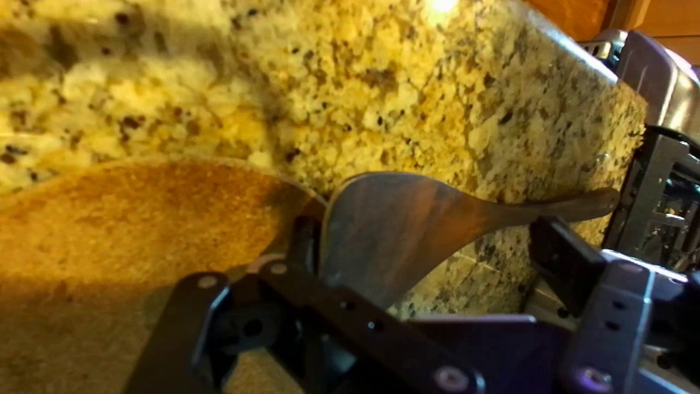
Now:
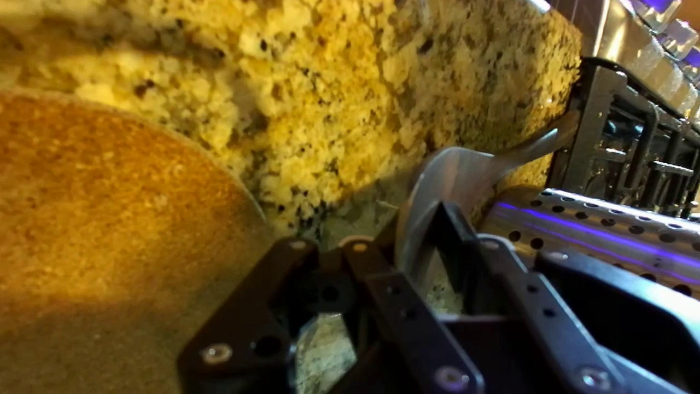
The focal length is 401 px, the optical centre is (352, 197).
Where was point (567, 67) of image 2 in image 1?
[632, 134]
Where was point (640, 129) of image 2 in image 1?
[698, 190]
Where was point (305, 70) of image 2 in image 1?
[408, 139]
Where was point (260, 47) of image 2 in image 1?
[377, 122]
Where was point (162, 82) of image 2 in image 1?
[305, 150]
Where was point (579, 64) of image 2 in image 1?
[643, 131]
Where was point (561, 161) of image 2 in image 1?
[619, 219]
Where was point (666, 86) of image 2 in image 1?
out of view
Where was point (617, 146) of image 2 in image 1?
[675, 208]
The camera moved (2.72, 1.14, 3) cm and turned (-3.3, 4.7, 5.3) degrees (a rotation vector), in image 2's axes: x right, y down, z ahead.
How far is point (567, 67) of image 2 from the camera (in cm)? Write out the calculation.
In image 1: (632, 134)
Lens distortion: small
Corrected for the turn = (632, 134) rotated by (3.3, -4.7, -5.3) degrees = (581, 91)
Shift in y = 91 - 67 = 24 px
Pixels from centre = 91 - 197 = -106 px
Depth = (focal length * move down - pixels from centre * move ahead) / shift = (401 * 1.14 - (-106) * 3) / 24 = (457.14 - (-318)) / 24 = 775.14 / 24 = 32.3 cm
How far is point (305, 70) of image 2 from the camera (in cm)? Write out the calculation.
In image 1: (408, 139)
Lens distortion: small
Corrected for the turn = (408, 139) rotated by (3.3, -4.7, -5.3) degrees = (369, 112)
Shift in x = 369 - 305 = 64 px
Pixels from centre = 369 - 352 = 17 px
Depth = (focal length * move right - pixels from centre * move ahead) / shift = (401 * 2.72 - 17 * 3) / 64 = (1090.72 - 51) / 64 = 1039.72 / 64 = 16.2 cm
